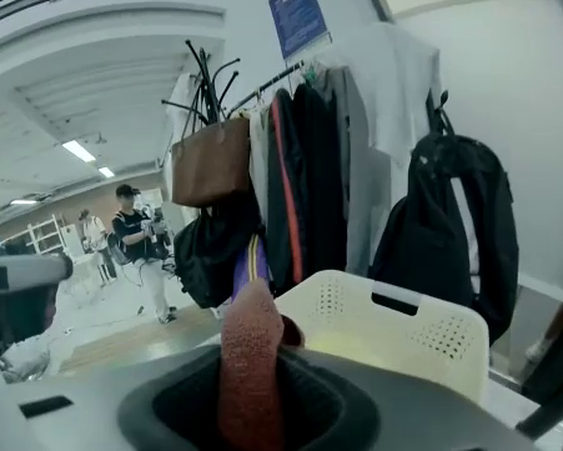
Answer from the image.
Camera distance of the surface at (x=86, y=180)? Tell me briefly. Close to 2.851 m.
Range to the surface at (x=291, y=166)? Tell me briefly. 0.562 m or so.
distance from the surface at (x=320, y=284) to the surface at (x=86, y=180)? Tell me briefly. Around 5.133 m.
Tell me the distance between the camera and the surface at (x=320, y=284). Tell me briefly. I'd say 0.315 m.
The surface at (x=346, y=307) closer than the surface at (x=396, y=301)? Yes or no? No.
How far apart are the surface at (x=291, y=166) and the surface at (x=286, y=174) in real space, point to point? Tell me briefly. Close to 0.026 m.
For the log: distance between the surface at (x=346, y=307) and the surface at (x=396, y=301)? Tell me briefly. Around 0.087 m, point to point.
